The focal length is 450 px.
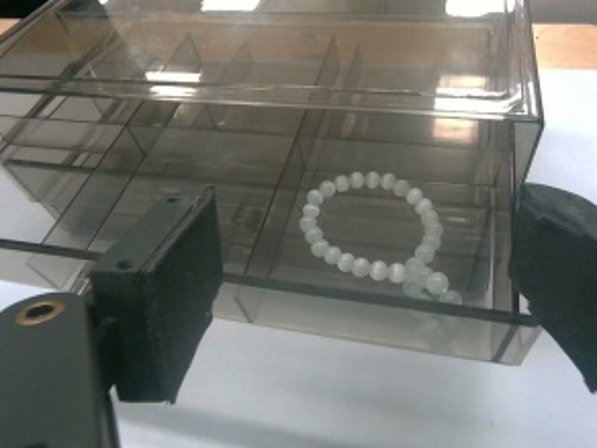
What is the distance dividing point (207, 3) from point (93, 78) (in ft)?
0.222

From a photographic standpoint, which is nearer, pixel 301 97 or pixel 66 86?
pixel 301 97

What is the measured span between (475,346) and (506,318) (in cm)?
2.6

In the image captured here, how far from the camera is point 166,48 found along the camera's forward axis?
20.7cm

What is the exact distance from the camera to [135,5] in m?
0.230

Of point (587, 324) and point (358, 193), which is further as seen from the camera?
point (358, 193)

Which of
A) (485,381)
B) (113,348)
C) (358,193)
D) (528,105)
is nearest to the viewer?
(113,348)

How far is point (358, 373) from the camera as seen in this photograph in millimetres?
196

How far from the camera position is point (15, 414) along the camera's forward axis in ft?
0.177

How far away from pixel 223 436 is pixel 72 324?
5.59 inches

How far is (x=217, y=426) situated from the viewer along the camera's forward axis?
0.630ft

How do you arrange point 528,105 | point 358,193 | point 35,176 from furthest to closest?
point 35,176, point 358,193, point 528,105

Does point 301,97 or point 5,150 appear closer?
point 301,97

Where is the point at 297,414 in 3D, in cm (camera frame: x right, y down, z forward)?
(0.0, 8.1, 19.0)

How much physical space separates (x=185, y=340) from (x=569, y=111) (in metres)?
0.294

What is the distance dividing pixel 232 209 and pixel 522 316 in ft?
0.406

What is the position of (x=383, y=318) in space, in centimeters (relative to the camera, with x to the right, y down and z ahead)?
(2.2, 2.4, 11.4)

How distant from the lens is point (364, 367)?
19.7 cm

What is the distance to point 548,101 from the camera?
0.941 ft

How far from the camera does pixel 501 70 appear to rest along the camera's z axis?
6.03 inches

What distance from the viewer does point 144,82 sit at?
0.192m

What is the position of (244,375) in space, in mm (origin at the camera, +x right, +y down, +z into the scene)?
(-24, 69, 204)

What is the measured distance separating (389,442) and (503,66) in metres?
0.152
